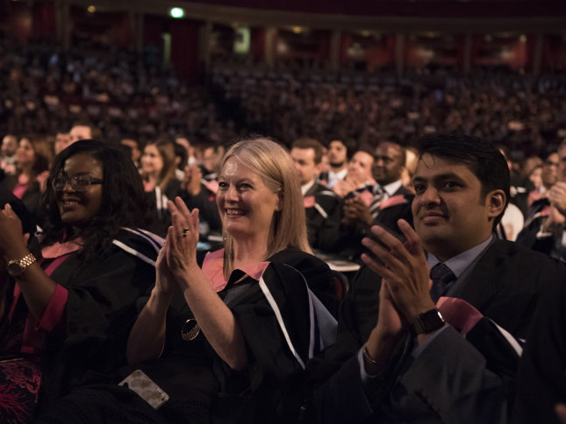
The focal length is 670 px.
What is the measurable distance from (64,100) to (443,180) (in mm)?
20168

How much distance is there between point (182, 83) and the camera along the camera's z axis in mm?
27967

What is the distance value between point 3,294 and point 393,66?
3193cm

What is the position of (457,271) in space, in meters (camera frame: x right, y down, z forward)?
(0.54, 0.18, 2.08)

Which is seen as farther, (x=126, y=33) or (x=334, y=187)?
(x=126, y=33)

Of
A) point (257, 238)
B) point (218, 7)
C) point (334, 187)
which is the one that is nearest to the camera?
point (257, 238)

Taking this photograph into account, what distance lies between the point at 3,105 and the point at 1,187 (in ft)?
51.3

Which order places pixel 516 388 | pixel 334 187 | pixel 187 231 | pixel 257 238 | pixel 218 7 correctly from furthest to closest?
pixel 218 7
pixel 334 187
pixel 257 238
pixel 187 231
pixel 516 388

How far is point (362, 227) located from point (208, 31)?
96.0 feet

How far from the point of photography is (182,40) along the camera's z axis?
3214 cm

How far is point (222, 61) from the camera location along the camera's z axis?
31.3 metres

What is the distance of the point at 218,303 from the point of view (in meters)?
2.15

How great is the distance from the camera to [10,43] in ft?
75.8

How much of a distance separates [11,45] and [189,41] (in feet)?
35.6

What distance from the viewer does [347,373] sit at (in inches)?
75.1

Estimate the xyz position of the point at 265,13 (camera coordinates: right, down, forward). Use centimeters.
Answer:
(-86, -973, 3288)

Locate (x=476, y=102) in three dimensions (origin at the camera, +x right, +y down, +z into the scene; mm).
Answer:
(7526, -4273, 26038)

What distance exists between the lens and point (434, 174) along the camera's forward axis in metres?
2.12

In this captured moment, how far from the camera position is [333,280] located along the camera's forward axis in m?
2.49

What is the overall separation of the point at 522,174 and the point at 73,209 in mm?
9650

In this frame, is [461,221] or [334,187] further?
[334,187]

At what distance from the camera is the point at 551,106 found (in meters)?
24.9

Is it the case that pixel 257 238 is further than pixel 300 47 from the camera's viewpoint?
No
